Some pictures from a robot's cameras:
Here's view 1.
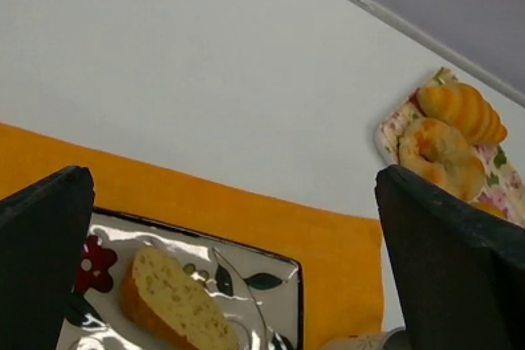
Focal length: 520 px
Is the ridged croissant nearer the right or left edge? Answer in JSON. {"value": "right"}
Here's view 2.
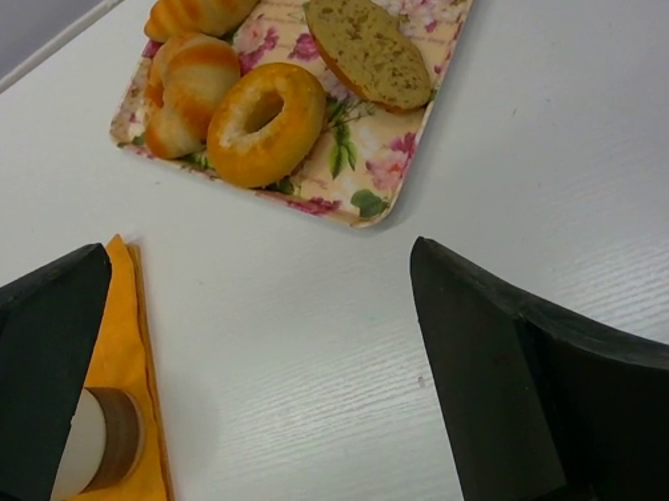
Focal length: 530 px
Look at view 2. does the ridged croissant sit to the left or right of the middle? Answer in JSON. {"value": "left"}
